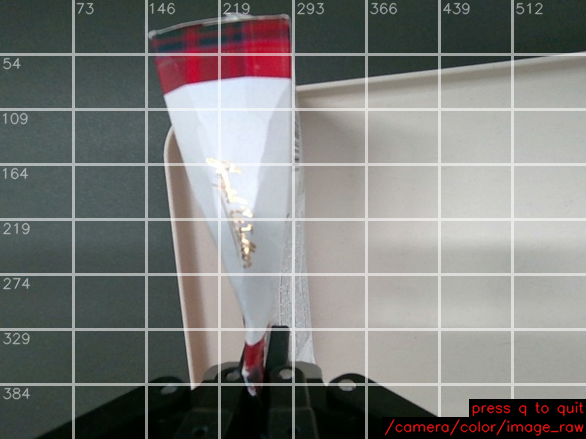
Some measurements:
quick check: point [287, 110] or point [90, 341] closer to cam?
point [287, 110]
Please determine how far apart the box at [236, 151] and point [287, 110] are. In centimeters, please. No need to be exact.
approx. 2 cm
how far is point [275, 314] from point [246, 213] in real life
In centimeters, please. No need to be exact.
approx. 5 cm
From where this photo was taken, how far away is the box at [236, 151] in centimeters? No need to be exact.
approx. 11 cm
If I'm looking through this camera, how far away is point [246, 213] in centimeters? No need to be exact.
approx. 11 cm
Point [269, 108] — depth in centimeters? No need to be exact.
approx. 11 cm
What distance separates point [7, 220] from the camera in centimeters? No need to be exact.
approx. 24 cm
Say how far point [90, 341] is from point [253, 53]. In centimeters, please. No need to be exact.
approx. 22 cm
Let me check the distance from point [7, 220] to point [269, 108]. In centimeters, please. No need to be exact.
approx. 23 cm
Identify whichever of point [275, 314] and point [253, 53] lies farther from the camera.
point [275, 314]
